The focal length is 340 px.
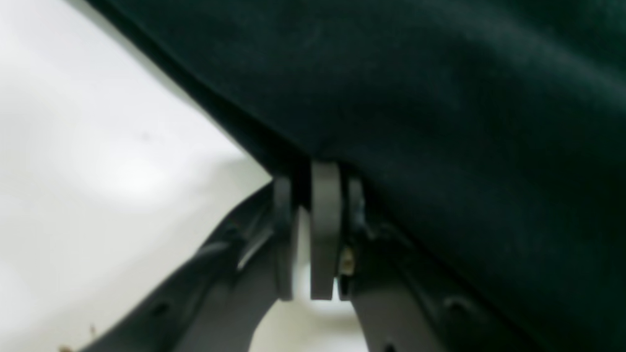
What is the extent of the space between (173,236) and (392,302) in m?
0.081

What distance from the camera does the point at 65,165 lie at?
0.376ft

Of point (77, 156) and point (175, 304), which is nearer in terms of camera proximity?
point (175, 304)

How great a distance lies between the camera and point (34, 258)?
11.2 centimetres

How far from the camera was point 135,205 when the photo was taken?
117 mm

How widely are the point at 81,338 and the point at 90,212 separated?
4.5 centimetres

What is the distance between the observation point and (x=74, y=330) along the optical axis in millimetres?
113

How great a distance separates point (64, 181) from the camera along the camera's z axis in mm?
114

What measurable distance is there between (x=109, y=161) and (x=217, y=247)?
0.067 m

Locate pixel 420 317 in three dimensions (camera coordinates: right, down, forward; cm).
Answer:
(1.9, 2.6, 5.9)

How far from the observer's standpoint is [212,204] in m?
0.120

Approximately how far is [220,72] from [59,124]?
57mm

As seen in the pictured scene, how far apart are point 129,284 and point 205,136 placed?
5.8cm

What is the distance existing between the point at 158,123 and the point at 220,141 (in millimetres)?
22

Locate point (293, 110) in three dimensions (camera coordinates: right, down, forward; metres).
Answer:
(-0.007, -0.022, 0.118)

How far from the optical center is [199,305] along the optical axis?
0.059 meters

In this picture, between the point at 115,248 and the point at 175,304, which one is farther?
the point at 115,248

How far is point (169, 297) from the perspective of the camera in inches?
2.39

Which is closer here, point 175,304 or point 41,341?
point 175,304

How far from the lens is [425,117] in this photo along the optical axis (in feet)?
0.381

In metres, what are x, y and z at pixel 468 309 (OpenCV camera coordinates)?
(0.028, 0.024, 0.059)
